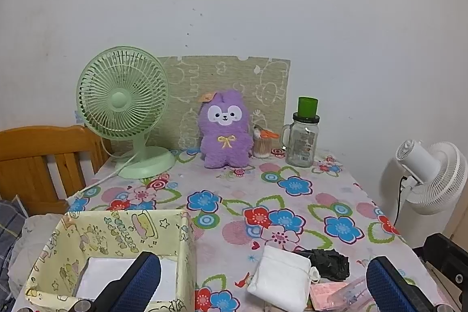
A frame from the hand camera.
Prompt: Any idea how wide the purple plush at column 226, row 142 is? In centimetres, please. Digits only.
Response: 12.7

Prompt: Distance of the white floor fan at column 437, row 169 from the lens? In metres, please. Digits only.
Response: 0.710

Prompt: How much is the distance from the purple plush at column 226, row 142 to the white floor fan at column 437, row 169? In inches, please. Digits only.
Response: 28.0

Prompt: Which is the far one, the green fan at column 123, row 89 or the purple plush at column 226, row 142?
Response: purple plush

